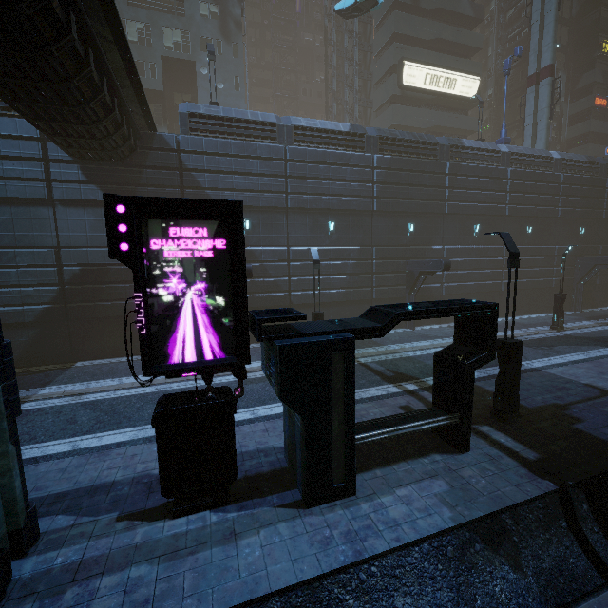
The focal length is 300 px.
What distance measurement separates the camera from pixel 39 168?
48.0ft

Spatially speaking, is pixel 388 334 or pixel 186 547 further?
pixel 388 334

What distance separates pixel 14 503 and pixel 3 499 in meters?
0.18

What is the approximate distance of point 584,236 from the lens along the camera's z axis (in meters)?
27.7

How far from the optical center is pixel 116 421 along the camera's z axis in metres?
9.76

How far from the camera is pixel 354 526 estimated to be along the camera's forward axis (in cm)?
564

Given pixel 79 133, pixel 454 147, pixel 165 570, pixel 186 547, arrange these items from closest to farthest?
pixel 165 570
pixel 186 547
pixel 79 133
pixel 454 147

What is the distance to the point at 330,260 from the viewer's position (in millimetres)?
20109

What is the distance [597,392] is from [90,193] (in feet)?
77.2

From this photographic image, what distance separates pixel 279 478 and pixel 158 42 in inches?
1446

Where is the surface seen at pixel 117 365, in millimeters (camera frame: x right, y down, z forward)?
(-9484, 3113, 15445)

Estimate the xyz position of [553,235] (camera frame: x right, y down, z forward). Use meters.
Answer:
(21.64, -5.98, 26.38)

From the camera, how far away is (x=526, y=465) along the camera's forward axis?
7.21 metres

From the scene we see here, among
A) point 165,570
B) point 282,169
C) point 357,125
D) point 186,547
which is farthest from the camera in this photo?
point 357,125

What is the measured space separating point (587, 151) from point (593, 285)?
23612mm

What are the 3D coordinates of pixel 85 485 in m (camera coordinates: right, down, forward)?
(-4.93, 4.11, 6.88)

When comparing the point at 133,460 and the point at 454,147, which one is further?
the point at 454,147

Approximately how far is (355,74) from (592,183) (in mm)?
26475

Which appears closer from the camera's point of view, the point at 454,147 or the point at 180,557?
the point at 180,557

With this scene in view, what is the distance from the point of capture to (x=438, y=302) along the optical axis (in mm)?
7840

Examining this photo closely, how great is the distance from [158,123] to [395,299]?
2819 cm

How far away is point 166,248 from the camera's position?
18.0 feet

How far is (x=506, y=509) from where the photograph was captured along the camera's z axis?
237 inches
